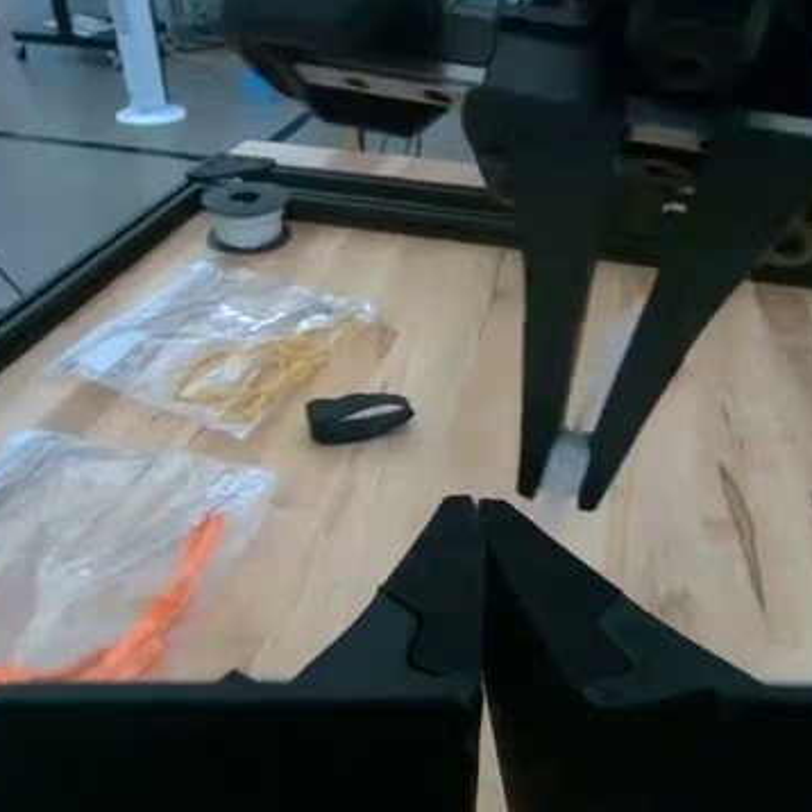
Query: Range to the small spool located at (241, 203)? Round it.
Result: Roughly 59 centimetres.
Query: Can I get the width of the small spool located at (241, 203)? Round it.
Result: About 5 centimetres.
